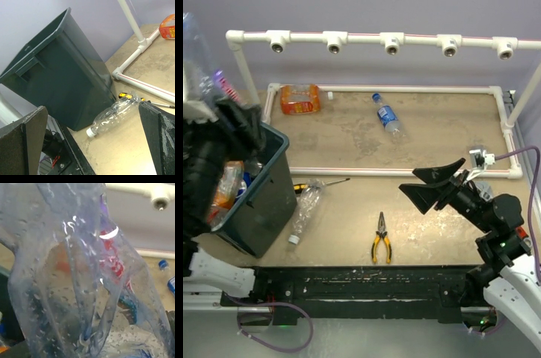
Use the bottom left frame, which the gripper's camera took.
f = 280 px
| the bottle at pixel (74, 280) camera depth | 8 cm. |
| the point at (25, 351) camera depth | 9 cm. |
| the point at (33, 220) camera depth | 9 cm. |
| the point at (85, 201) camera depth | 9 cm. |
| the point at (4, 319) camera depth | 50 cm. |
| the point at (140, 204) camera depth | 82 cm. |
